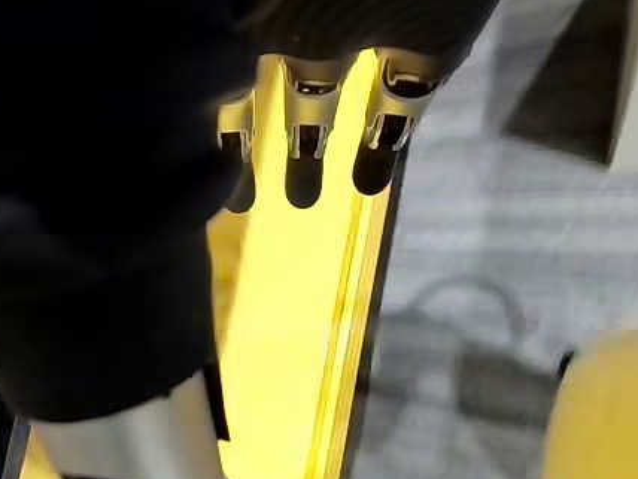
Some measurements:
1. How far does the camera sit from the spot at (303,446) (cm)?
Approximately 42.9 cm.
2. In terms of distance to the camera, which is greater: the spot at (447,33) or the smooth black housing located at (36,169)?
The spot at (447,33).
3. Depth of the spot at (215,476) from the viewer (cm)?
Approximately 7.7 cm.
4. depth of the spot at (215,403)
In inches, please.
Approximately 3.0 in.
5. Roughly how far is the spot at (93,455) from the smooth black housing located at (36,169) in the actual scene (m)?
Approximately 0.044 m.
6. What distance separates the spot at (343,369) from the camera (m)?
Approximately 0.440 m.
